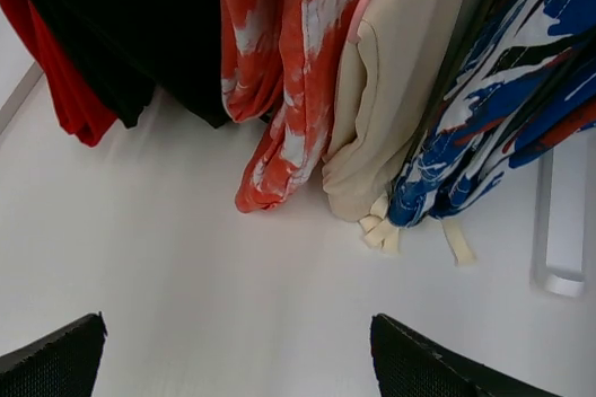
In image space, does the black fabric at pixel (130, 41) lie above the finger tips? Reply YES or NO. YES.
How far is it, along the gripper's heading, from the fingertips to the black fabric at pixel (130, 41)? About 21.1 cm.
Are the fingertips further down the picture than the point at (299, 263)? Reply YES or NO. YES.
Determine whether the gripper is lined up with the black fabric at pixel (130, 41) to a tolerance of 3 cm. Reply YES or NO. NO
